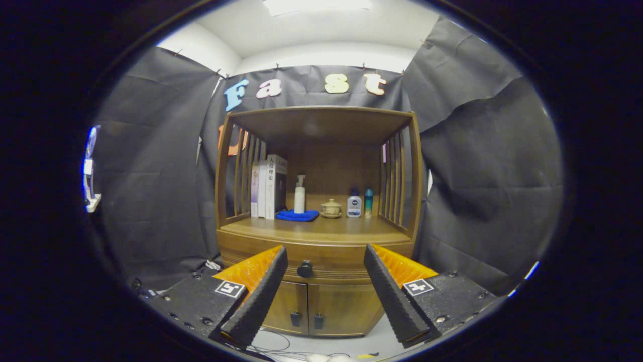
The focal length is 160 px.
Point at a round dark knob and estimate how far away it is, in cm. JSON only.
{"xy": [304, 270], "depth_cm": 30.9}
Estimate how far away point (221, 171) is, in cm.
37.6
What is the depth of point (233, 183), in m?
0.985
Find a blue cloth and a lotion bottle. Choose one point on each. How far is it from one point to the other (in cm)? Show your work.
Blue cloth: pixel (287, 215), depth ≈ 56.6 cm
Lotion bottle: pixel (300, 190), depth ≈ 66.4 cm
Offset across the image ≈ 10.6 cm
Depth offset = 66.4 - 56.6 = 9.8 cm
Distance = sqrt(offset across the image^2 + depth offset^2) = sqrt(10.6^2 + 9.8^2) = 14.4 cm
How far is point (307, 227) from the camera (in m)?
0.482
